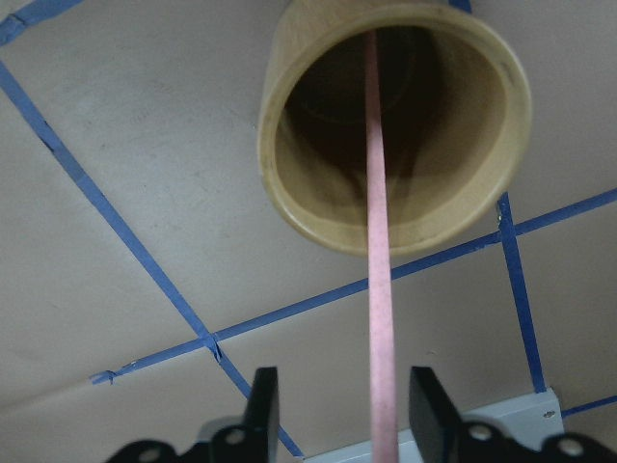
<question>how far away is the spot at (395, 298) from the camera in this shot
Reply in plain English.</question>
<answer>13.4 inches, roughly.</answer>
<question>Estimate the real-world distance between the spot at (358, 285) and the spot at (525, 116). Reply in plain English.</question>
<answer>About 8.4 inches apart.</answer>
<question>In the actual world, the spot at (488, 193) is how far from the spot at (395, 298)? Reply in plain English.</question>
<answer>Around 8.1 inches, point to point.</answer>
